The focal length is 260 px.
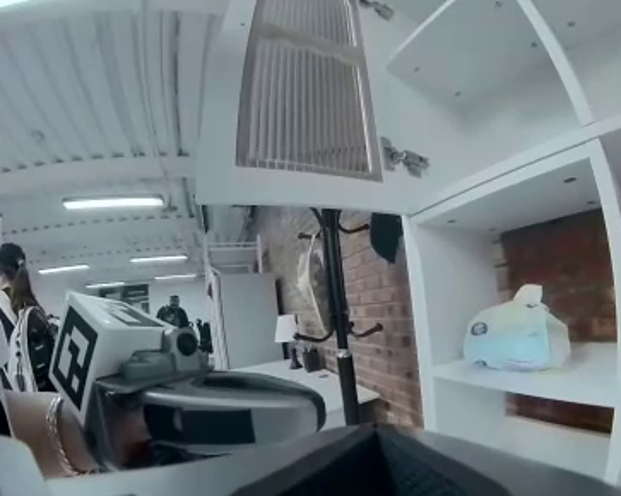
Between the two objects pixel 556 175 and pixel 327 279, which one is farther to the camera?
pixel 327 279

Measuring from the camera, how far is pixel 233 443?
11.6cm

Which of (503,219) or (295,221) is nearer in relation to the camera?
(503,219)

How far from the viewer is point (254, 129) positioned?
35.1 centimetres

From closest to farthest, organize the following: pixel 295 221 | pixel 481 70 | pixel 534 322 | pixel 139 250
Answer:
pixel 534 322 < pixel 481 70 < pixel 295 221 < pixel 139 250

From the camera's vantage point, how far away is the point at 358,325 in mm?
1145

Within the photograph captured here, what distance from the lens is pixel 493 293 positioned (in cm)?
43.4

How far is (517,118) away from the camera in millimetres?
418

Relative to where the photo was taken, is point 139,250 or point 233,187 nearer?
point 233,187

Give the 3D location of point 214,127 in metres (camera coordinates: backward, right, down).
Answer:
(-0.334, -0.126, -0.156)

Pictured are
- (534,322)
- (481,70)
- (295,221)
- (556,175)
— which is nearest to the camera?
(556,175)

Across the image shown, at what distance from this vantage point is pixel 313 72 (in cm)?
41.0

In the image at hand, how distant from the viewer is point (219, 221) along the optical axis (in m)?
4.12

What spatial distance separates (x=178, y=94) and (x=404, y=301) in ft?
8.08

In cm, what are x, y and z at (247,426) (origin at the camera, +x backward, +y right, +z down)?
(-11.8, -3.8, 9.1)

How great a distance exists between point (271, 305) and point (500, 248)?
2.10 metres

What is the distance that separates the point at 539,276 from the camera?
1.350 ft

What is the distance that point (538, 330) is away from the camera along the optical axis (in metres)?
0.22

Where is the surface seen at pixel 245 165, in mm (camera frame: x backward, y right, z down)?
(-334, -83, -104)

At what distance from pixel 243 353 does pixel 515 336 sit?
2240mm

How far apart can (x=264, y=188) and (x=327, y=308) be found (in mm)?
497

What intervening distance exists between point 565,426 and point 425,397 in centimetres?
31.5

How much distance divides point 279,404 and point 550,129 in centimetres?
60.8
